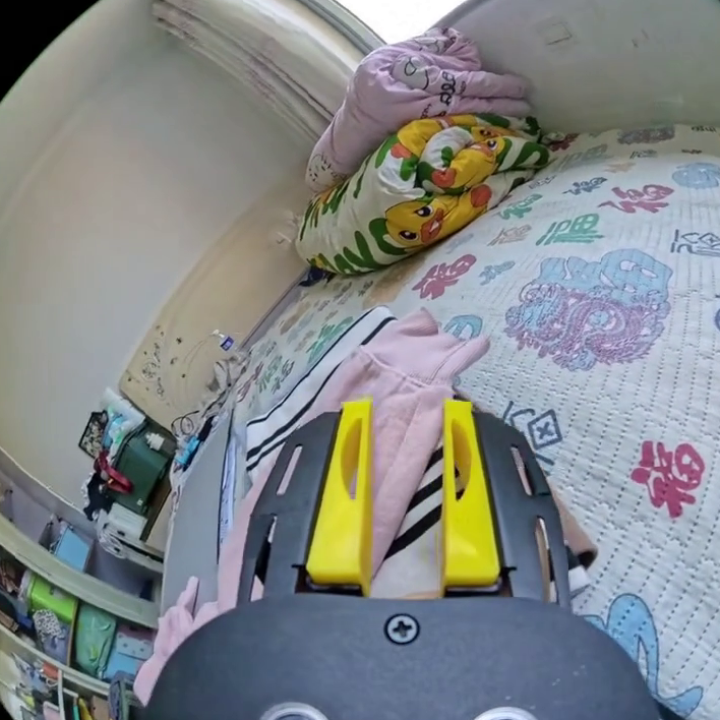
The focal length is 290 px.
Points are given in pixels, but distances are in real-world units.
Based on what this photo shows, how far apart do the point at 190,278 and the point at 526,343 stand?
2.32 m

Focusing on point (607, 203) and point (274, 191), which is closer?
point (607, 203)

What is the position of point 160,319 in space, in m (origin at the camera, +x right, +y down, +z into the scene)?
(-1.512, -0.351, 1.957)

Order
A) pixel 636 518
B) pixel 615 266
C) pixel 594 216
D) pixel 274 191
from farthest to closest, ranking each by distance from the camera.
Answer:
pixel 274 191, pixel 594 216, pixel 615 266, pixel 636 518

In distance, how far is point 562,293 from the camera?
31.8cm

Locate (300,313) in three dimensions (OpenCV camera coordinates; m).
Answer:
(-0.301, -0.235, 1.461)

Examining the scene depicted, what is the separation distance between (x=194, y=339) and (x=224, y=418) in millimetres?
999

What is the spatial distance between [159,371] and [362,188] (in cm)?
198.6

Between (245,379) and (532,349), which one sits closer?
(532,349)

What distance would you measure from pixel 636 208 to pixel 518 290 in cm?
29.4

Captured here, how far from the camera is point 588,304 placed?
0.902 ft

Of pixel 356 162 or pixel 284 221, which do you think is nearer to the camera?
pixel 356 162

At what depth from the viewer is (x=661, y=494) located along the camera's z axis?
113mm

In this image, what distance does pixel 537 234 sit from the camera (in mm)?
471

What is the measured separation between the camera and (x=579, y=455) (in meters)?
0.18

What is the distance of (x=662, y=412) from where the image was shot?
14.6cm

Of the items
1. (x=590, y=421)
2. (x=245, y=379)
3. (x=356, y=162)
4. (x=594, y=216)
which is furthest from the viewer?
(x=245, y=379)

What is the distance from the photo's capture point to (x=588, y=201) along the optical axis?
42.7 cm

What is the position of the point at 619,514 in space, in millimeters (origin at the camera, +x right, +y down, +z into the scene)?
(184, 104, 130)

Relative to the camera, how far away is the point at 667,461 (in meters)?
0.12

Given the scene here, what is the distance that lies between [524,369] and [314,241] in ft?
4.09

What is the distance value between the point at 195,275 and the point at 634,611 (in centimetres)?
252.2

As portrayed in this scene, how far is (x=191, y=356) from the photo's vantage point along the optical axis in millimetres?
2010
